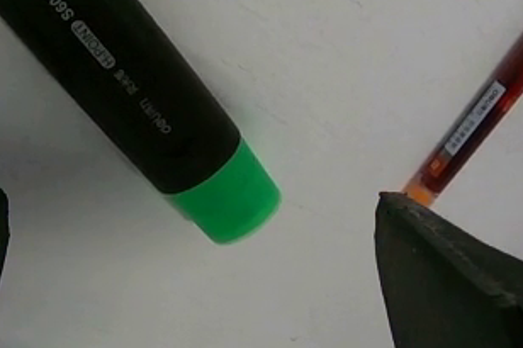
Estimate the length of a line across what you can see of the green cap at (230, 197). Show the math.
True size ~ 2.4 cm
Edge pixels: (197, 224), (264, 172)
Size in the image = sqrt((264 - 197)**2 + (224 - 172)**2) = 85 px
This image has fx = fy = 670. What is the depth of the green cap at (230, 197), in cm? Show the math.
Depth = focal length * true size / size in the image = 670 * 2.4 / 85 = 18.9 cm
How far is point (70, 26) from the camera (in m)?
0.139
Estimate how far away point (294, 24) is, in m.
0.179
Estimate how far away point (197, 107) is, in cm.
16.4
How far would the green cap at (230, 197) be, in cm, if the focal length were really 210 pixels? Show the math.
Depth = focal length * true size / size in the image = 210 * 2.4 / 85 = 5.9 cm
